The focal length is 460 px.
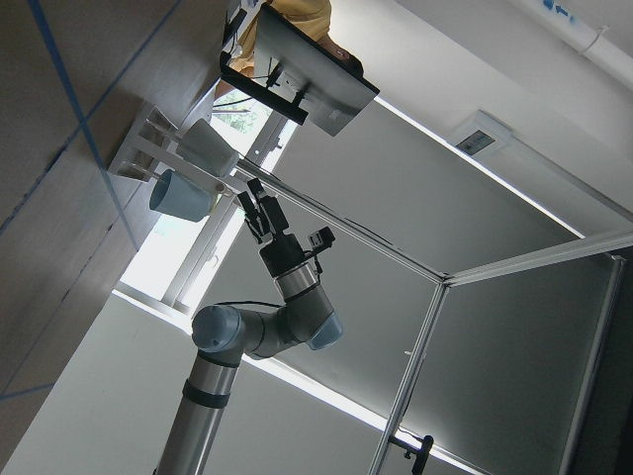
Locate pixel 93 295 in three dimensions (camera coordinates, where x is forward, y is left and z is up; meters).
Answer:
(1.085, 0.528, -0.130)

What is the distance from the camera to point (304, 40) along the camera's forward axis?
0.996m

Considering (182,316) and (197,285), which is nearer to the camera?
(182,316)

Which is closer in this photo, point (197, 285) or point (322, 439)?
point (322, 439)

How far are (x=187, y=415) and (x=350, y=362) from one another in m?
1.883

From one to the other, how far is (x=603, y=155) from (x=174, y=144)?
232.1 centimetres

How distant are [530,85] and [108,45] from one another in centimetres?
226.8

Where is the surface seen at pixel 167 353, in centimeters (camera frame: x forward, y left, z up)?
(233.9, 75.9, -57.8)

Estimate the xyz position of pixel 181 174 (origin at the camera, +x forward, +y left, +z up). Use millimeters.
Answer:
(767, 226, 109)

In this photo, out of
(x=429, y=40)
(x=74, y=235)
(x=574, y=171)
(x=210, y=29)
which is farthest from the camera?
(x=574, y=171)

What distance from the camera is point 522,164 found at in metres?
2.755

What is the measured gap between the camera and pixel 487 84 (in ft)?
7.814

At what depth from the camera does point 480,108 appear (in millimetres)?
2561

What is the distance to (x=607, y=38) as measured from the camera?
234.9 centimetres

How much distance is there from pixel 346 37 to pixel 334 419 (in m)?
2.101

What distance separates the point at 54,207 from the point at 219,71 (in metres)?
0.593

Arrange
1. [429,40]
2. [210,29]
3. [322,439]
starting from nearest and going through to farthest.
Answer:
[210,29] < [429,40] < [322,439]

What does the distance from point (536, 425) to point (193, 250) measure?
7.926ft

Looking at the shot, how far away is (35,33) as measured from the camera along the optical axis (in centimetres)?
39.5

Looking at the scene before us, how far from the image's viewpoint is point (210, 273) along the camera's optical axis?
2720 millimetres

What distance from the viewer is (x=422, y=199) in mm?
2975

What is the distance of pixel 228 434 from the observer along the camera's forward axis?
235.1 centimetres

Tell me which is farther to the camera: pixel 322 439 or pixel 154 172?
pixel 322 439
